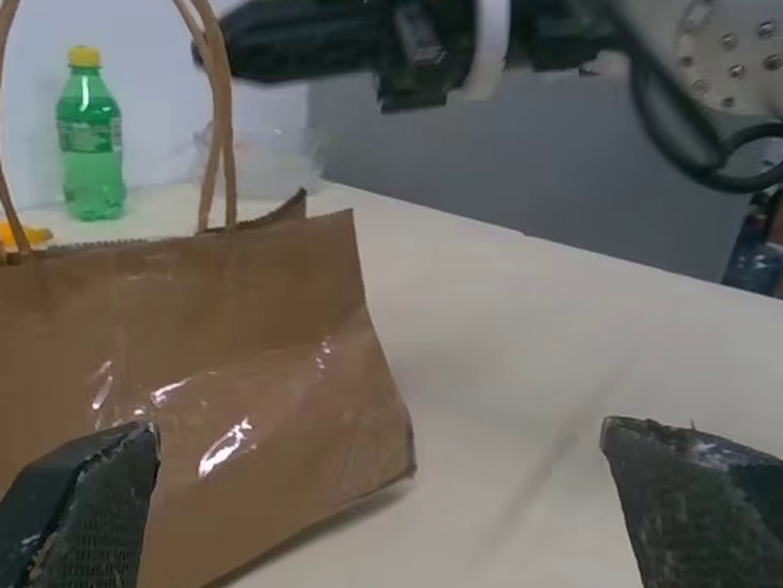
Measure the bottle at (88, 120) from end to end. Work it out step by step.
Real size ≈ 16.0 cm
Endpoints: (84, 46), (95, 219)
Size in the image = √((95 − 84)² + (219 − 46)²) = 173 px
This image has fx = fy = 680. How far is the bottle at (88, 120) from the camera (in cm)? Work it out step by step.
Distance = focal length × real size ÷ size in the image = 680 × 16.0 ÷ 173 = 62.9 cm
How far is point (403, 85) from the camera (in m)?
0.27
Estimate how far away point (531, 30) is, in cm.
26.0
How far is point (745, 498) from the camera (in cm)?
7.0
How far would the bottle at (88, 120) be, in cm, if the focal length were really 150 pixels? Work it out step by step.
Distance = focal length × real size ÷ size in the image = 150 × 16.0 ÷ 173 = 13.9 cm
